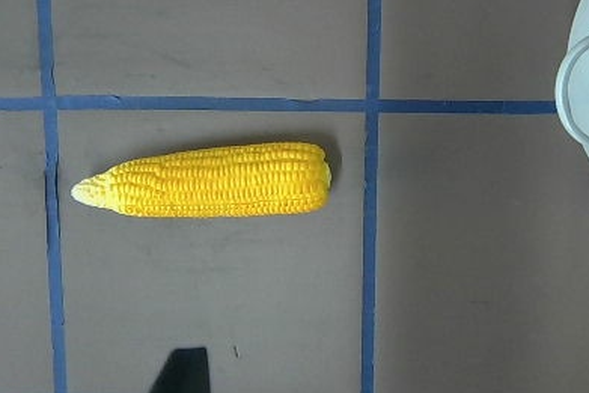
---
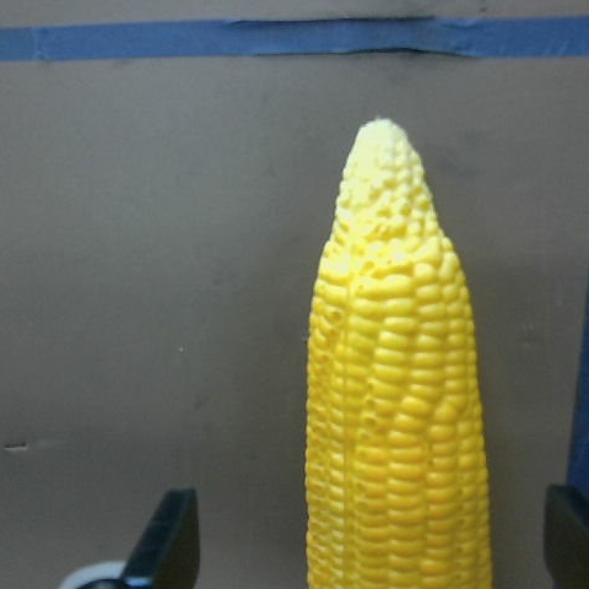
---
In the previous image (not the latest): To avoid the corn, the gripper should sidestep right.
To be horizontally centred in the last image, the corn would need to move left.
